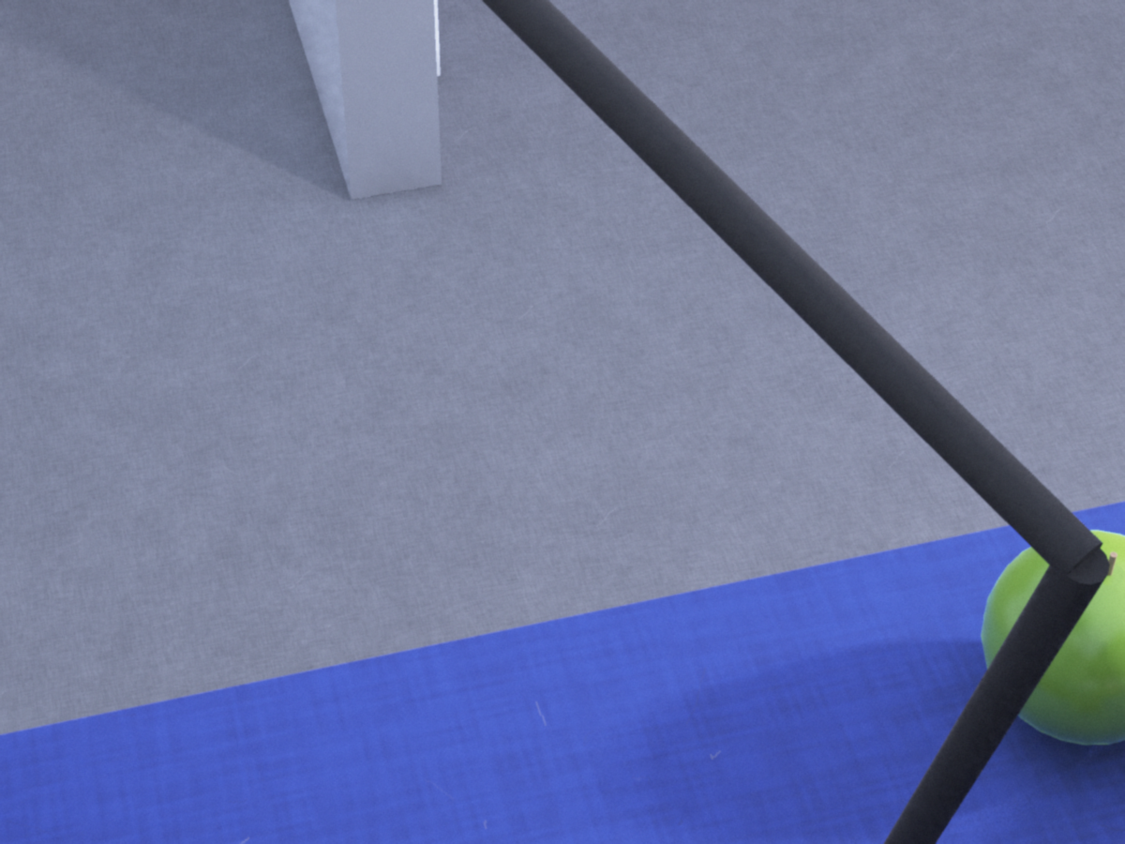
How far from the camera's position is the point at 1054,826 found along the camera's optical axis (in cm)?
82.5

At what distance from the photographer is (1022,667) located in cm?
54.1

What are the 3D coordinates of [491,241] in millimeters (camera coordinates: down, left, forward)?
(-189, 74, 2410)

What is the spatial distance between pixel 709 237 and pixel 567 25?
1862mm

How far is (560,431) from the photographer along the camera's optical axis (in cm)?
222.2

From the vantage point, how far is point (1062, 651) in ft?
2.638

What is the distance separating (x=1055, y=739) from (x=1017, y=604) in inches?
2.56

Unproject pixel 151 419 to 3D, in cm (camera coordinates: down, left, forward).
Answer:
(-0.2, 39.8, 223.0)

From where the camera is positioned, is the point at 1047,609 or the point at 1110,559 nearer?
the point at 1047,609

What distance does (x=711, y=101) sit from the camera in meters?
2.573

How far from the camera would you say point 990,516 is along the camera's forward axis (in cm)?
215.1

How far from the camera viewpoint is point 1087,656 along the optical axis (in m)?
0.801

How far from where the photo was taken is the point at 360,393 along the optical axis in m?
2.256

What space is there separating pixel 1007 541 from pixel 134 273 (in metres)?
1.594

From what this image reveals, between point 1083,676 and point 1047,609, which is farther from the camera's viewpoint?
point 1083,676

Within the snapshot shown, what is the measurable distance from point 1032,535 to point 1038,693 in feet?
1.039

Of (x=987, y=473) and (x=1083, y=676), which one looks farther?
(x=1083, y=676)

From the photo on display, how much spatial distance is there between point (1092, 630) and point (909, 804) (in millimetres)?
211

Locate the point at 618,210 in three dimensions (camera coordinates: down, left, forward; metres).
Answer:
(-0.225, -0.059, 2.445)

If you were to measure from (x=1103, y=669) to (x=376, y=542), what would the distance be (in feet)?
4.500

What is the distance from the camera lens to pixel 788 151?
8.250 feet
